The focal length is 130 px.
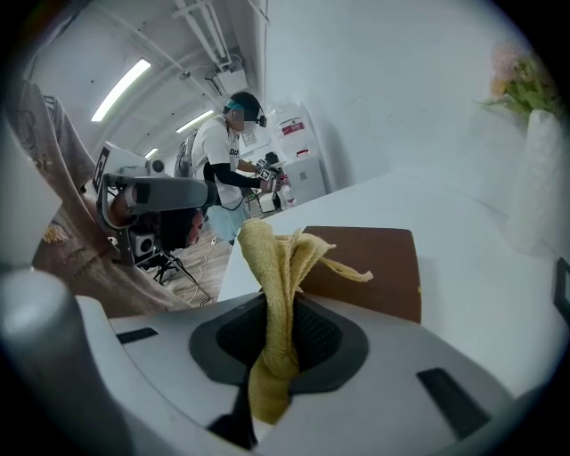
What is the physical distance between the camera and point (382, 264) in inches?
4.87

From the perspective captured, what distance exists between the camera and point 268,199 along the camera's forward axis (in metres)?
2.663

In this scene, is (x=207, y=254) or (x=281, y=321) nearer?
(x=281, y=321)

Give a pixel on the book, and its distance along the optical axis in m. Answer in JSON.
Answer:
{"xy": [374, 267], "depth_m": 0.125}

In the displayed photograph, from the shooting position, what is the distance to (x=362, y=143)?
1.673ft

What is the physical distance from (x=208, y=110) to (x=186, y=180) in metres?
4.970

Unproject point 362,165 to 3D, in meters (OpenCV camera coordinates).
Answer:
(0.392, -0.293, 0.581)

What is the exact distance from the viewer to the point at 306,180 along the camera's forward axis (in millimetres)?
1111

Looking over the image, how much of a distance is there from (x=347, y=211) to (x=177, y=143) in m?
5.731

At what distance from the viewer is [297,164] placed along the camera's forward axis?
1050 millimetres

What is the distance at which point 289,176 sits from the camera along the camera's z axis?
1.102 metres

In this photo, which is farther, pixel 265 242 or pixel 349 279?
pixel 349 279

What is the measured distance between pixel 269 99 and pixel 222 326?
2.886m

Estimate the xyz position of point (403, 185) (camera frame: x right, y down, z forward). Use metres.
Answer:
(0.356, -0.115, 0.313)

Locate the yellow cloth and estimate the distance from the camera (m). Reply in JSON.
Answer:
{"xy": [268, 258], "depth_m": 0.099}

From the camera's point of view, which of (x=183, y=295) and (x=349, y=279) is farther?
(x=183, y=295)

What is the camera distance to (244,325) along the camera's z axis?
2.57 inches

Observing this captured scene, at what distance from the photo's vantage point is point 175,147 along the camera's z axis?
3.577 meters

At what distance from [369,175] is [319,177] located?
0.566 m
